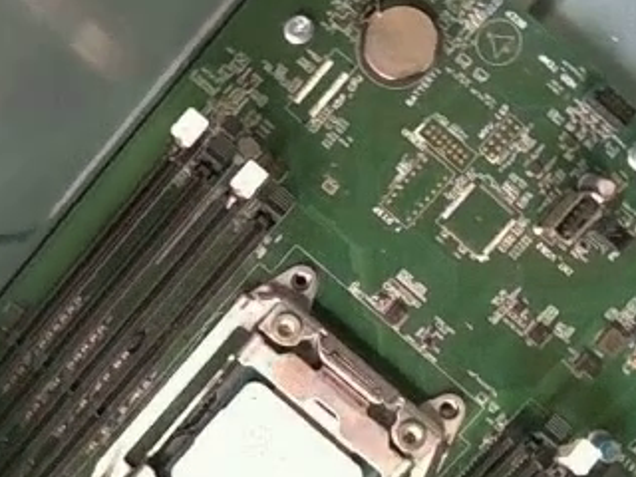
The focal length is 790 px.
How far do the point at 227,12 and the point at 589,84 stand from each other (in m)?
0.10

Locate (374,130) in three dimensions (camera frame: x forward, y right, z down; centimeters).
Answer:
(22.6, 1.5, -3.0)

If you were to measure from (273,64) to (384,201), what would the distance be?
50mm

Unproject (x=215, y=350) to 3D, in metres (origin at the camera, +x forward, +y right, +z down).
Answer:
(0.225, -0.030, 0.033)

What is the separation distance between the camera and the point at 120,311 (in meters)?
0.22

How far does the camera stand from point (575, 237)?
0.752 ft

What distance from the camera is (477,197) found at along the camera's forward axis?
0.750ft

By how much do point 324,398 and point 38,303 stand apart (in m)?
0.09

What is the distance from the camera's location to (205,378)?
0.22 meters

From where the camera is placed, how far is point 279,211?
8.16 inches

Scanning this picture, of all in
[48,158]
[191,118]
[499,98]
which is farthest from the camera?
[499,98]

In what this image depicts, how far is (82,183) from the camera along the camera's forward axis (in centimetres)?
21.8

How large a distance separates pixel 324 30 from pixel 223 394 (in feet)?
0.35

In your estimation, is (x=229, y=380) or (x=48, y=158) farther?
(x=229, y=380)

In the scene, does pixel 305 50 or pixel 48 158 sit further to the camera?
pixel 305 50

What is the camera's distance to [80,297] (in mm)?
224

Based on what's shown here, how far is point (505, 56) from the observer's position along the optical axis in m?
0.23

